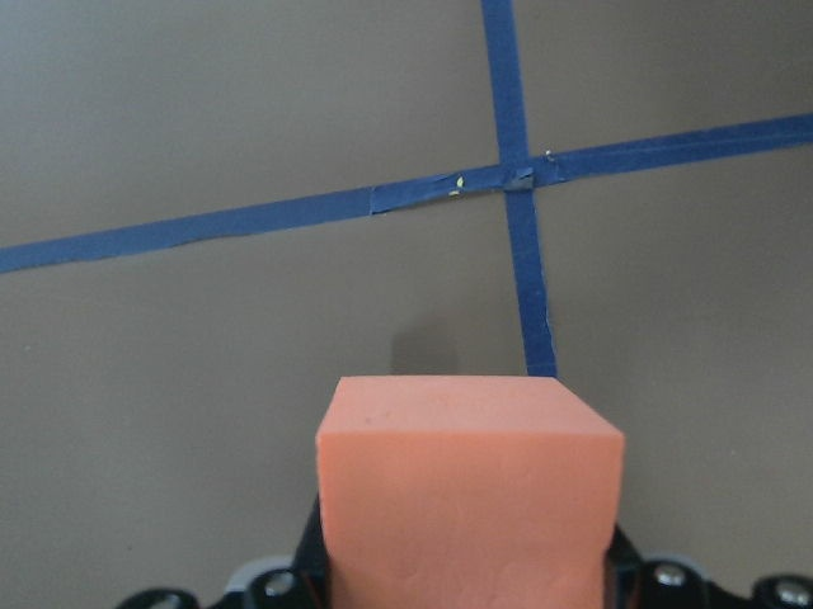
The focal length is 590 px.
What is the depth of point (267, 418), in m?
0.21
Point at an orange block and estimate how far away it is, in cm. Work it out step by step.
Pixel: (470, 489)
Endpoints: (320, 492), (619, 492)
Span in the image = 619 − 320 = 299 px
Actual span ≈ 6.0 cm
Distance from the camera = focal length × actual span / span in the image = 590 × 6.0 / 299 = 11.8 cm
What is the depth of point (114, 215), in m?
0.21
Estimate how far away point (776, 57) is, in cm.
18.8
